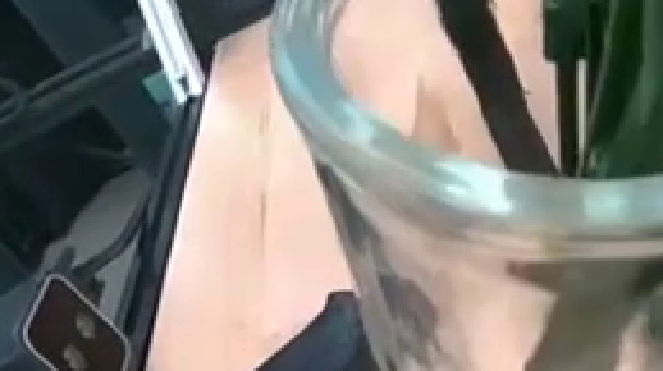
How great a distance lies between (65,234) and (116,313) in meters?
2.68

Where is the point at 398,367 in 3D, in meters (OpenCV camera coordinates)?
(0.007, 0.019, 0.085)

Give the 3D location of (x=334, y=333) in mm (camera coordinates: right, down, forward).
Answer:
(1, 17, 94)

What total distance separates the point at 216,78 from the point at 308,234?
0.28m

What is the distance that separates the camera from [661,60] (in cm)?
6.2

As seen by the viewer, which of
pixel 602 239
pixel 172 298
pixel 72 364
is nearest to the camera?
pixel 602 239

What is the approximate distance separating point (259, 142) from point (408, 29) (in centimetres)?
40.7

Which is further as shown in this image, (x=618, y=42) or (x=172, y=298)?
(x=172, y=298)

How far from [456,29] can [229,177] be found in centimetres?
38.8

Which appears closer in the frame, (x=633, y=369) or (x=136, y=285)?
(x=633, y=369)

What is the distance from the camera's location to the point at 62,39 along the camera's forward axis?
2.80 m

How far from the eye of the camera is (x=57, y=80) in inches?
29.51

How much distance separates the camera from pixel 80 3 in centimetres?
290.0

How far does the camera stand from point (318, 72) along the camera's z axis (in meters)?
0.07

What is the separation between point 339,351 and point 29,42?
2975 millimetres

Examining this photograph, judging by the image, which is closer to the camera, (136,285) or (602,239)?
(602,239)

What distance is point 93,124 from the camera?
3.11 m

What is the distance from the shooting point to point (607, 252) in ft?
0.20

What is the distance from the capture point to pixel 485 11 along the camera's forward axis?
102 millimetres

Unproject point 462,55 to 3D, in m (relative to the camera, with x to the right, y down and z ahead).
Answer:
(0.017, -0.016, 0.104)

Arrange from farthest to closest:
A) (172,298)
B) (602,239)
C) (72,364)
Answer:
(172,298)
(72,364)
(602,239)

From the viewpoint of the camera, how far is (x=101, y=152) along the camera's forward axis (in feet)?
10.29
